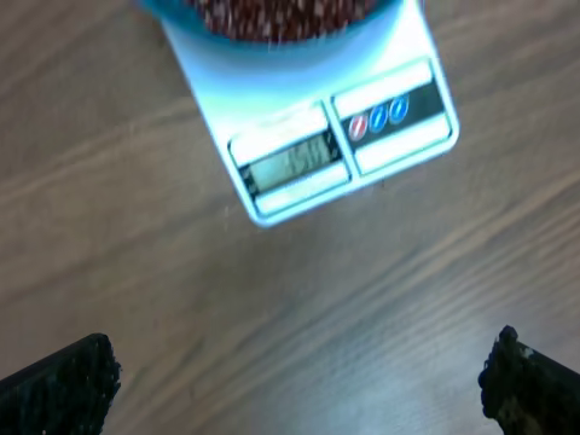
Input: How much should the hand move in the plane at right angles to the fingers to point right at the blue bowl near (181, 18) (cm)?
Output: 6.3 centimetres left / 7.6 centimetres up
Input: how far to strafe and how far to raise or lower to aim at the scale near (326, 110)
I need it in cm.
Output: 1.2 centimetres right / 2.3 centimetres up
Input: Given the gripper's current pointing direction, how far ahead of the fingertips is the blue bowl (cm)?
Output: 14.9 centimetres
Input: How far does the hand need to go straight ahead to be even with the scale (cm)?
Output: 18.9 centimetres
